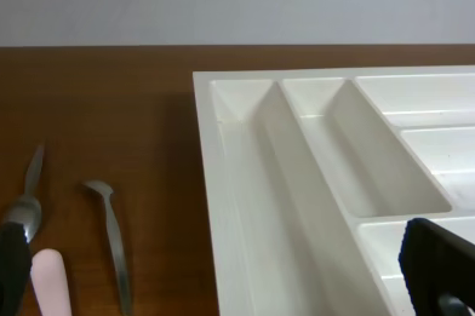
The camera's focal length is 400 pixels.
lateral correction for the spoon at (x=97, y=185) ... left
the spoon at (x=97, y=185) forward separation from fingertips along the tool axis ... 20.8 cm
